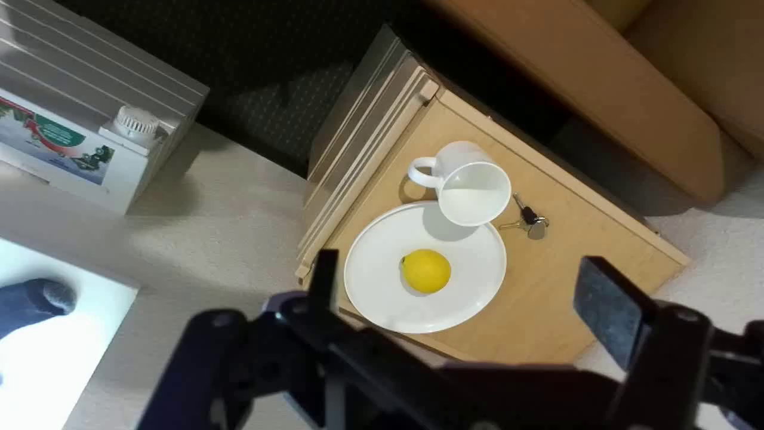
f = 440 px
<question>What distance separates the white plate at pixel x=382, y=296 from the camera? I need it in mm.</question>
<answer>~746 mm</answer>
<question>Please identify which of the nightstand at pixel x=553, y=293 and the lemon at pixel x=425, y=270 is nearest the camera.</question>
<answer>the lemon</answer>
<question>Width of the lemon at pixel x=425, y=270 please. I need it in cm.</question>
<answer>~7.6 cm</answer>
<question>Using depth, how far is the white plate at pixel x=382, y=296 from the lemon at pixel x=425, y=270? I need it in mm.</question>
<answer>~120 mm</answer>
